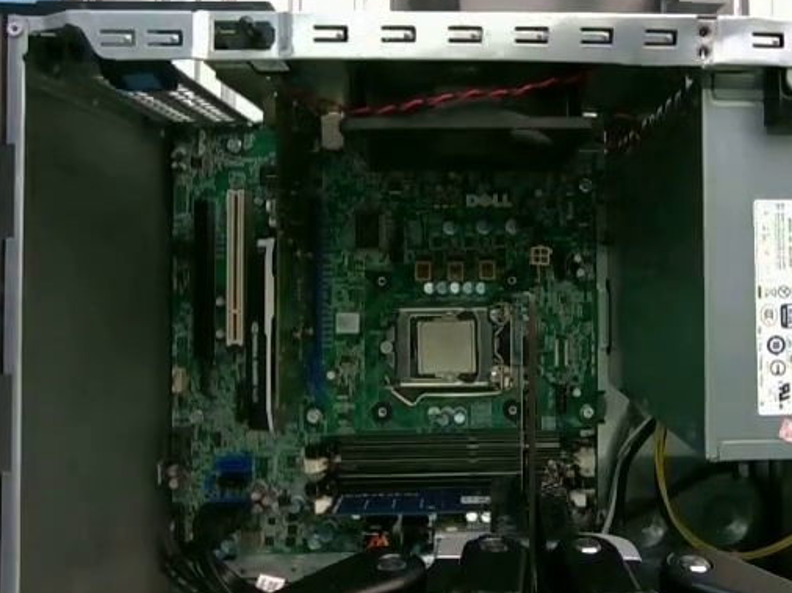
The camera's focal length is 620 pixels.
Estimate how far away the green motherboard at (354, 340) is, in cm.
35.4
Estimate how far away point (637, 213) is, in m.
0.309
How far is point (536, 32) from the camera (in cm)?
20.6
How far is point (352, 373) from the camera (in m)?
0.354
